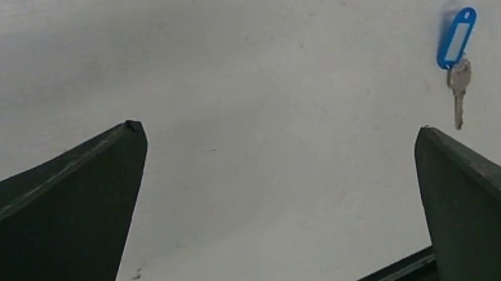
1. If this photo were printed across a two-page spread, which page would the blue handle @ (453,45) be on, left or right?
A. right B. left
A.
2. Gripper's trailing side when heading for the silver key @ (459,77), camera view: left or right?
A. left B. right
A.
